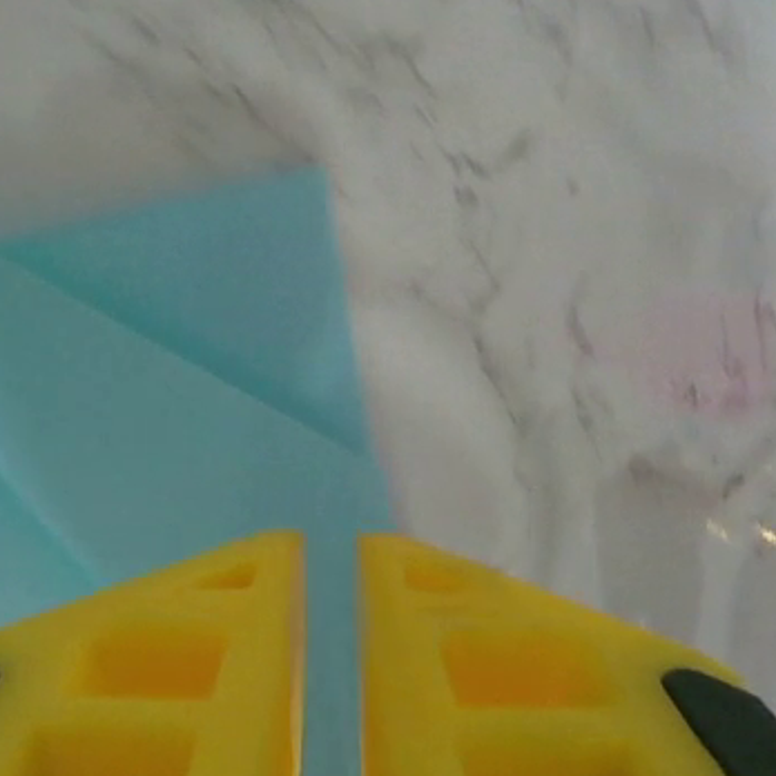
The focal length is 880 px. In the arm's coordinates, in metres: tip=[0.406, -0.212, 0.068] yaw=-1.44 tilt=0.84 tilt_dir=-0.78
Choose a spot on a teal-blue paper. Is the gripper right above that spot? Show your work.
Teal-blue paper: pixel (21, 422)
Going straight down, the gripper lands at: (96, 480)
Offset right in the image ≈ -0.013 m
Offset up in the image ≈ 0.011 m
Image right, in the arm's axes = (cos(yaw), sin(yaw)) = (cos(-1.44), sin(-1.44)) = (0.130, -0.991)
Image up, in the arm's axes = (-sin(yaw), cos(yaw)) = (0.991, 0.130)
Move = offset right · image right + offset up · image up = -0.013 · (0.130, -0.991) + 0.011 · (0.991, 0.130) = (0.009, 0.014) m
Goal = tip + move = (0.406, -0.212) + (0.009, 0.014) = (0.415, -0.198) m
Distance to move = √(0.009² + 0.014²) = 0.017 m
Lined up (within 0.02 m)? 0.017 < 0.02, so yes
